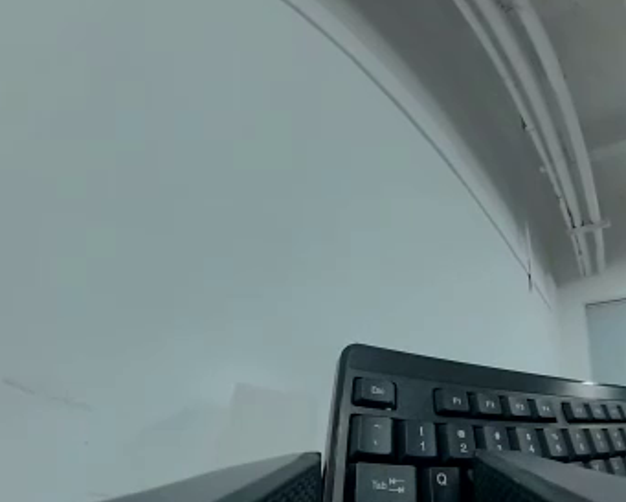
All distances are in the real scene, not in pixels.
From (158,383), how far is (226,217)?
293 millimetres

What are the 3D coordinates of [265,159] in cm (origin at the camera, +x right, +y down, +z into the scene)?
(-10.4, -19.3, 61.7)

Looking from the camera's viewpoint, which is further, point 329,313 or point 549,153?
point 549,153

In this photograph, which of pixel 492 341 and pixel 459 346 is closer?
pixel 459 346

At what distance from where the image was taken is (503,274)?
1.287 meters

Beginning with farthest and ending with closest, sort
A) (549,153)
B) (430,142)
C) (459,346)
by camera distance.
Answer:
(549,153), (430,142), (459,346)

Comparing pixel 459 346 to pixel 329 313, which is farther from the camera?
pixel 459 346

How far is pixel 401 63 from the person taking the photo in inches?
50.43

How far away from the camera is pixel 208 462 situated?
364 millimetres

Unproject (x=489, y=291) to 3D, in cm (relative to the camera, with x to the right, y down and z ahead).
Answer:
(80.8, 16.3, 110.3)

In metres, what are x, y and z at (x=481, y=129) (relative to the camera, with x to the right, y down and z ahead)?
(1.187, -0.992, 1.825)

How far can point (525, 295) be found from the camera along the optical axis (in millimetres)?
1480

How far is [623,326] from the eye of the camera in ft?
5.235

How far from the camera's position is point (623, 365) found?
4.652ft

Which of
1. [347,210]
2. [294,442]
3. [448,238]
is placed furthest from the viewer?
[448,238]

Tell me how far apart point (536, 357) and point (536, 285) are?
66.5cm

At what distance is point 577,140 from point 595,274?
6.598 feet

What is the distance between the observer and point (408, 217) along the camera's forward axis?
2.818 ft

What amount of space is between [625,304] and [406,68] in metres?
3.128

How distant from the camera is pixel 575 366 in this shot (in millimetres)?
1797

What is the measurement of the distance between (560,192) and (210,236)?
2321mm

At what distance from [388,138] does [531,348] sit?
1.576m

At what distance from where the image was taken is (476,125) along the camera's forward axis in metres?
1.762
